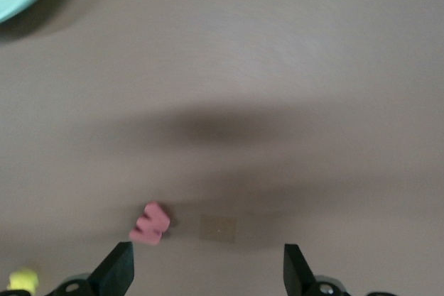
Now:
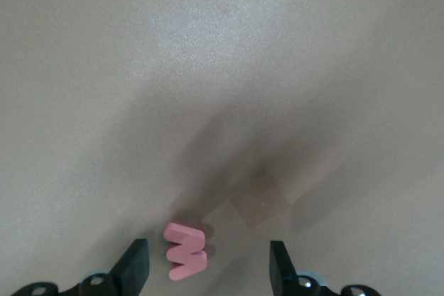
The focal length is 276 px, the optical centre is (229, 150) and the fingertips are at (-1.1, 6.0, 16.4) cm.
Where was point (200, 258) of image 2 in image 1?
[156, 236]
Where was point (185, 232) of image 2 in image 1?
[159, 214]
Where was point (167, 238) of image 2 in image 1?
[145, 211]
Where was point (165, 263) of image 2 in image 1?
[132, 223]
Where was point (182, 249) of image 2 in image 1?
[150, 223]
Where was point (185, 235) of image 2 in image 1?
[158, 216]
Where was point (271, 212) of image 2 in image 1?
[220, 238]
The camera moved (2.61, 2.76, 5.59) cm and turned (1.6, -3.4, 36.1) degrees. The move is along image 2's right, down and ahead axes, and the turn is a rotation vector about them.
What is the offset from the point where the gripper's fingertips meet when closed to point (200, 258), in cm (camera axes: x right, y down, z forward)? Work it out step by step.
Match in image 1: (156, 236)
Lens distortion: small
Corrected for the turn = (156, 236) rotated by (-1.6, 3.4, -36.1) degrees = (238, 265)
Parallax in x = 238 - 200 = 38 px
Pixels from centre = 238 - 229 = 9 px
Depth = (focal length · move right - pixels from centre · move ahead) / parallax = (276 · 2.61 - 9 · 5.59) / 38 = (720.36 - 50.31) / 38 = 670.05 / 38 = 17.6 cm
Right of the camera = (x - centre x) · depth / focal length = (200 - 229) · 17.6 / 276 = -1.8 cm
Down from the camera = (y - centre y) · depth / focal length = (258 - 150) · 17.6 / 276 = 6.9 cm
Offset = (right, down, depth) - fingertips = (-1.8, 6.9, 17.6) - (-1.1, 6.0, 16.4) = (-0.7, 0.9, 1.2) cm
Between the fingers? maybe
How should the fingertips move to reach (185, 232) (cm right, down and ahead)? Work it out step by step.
Match in image 1: (159, 214)
Lens distortion: small
Corrected for the turn = (159, 214) rotated by (-1.6, 3.4, -36.1) degrees = (228, 245)
Parallax in x = 228 - 185 = 43 px
Pixels from centre = 228 - 229 = -1 px
Depth = (focal length · move right - pixels from centre · move ahead) / parallax = (276 · 2.61 - (-1) · 5.59) / 43 = (720.36 - (-5.59)) / 43 = 725.95 / 43 = 16.9 cm
Right of the camera = (x - centre x) · depth / focal length = (185 - 229) · 16.9 / 276 = -2.7 cm
Down from the camera = (y - centre y) · depth / focal length = (232 - 150) · 16.9 / 276 = 5.0 cm
Offset = (right, down, depth) - fingertips = (-2.7, 5.0, 16.9) - (-1.1, 6.0, 16.4) = (-1.6, -1.0, 0.5) cm
Between the fingers? maybe
